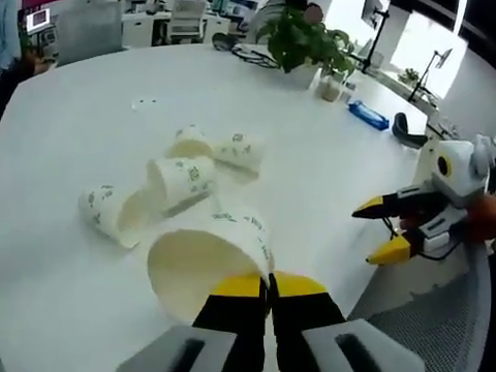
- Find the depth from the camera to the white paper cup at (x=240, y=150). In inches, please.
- 14.0 inches
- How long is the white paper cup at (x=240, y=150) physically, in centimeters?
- 7.6 centimeters
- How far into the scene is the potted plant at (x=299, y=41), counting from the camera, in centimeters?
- 64.8 centimeters
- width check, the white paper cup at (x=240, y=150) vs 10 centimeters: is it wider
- nope
